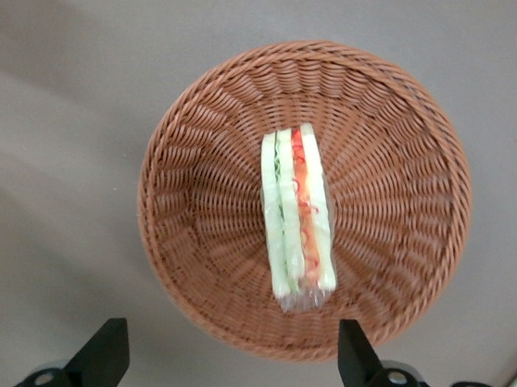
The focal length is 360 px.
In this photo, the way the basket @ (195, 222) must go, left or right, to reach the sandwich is right.
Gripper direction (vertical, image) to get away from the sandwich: down.
